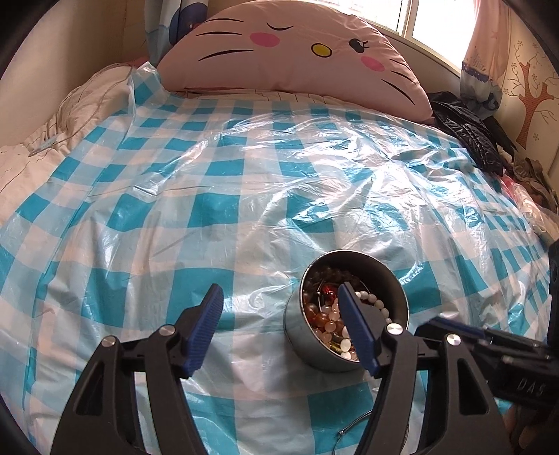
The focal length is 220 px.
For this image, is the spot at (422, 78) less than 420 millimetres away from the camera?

No.

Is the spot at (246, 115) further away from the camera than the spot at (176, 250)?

Yes.

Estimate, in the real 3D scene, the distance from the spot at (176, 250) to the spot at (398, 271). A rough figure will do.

233 millimetres.

